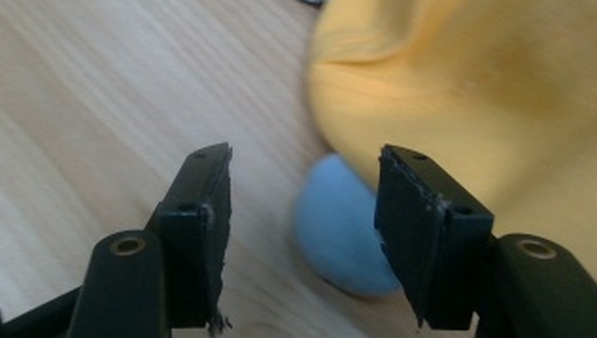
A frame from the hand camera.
(1) Please tell me the depth of the point at <169, 57> as seen from the camera.
Solution: 0.15 metres
(2) Tell me which of the point at <358, 29> and the point at <153, 282> is more distant from the lens.
Solution: the point at <358, 29>
(3) What depth does the camera see the point at <276, 91> at?
Solution: 0.16 metres
(4) Camera-to-point at <384, 320> range?
Solution: 0.14 metres
(5) So how far away from us is the point at <2, 57> in this picture?
Solution: 0.13 metres
(6) Give the depth of the point at <231, 101> relative to the camera.
Solution: 0.15 metres
